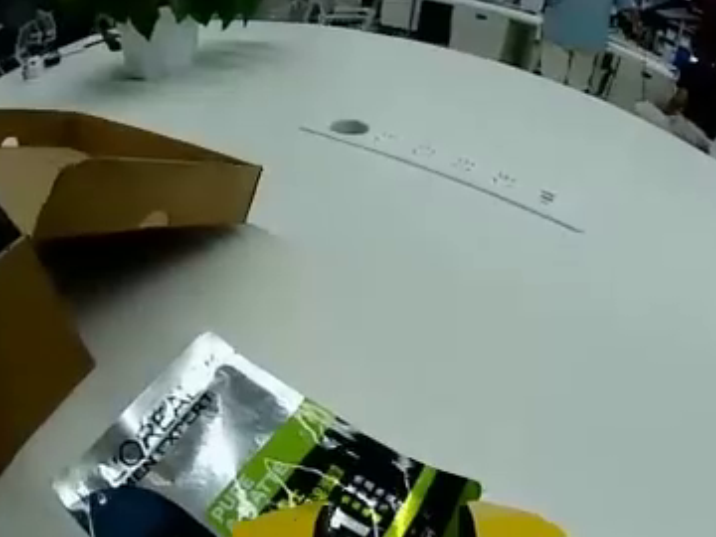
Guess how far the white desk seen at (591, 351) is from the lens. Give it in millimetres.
Estimated at 221 millimetres.
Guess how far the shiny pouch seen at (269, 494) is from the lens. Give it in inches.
The camera is 6.0 inches from the shiny pouch seen at (269, 494).
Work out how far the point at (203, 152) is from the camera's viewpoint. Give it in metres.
I'd say 0.283 metres.
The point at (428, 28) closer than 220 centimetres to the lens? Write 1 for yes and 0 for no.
0
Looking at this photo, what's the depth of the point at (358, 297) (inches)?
Roughly 9.6 inches from the viewpoint.
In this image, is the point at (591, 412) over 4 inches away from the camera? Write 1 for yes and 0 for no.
1
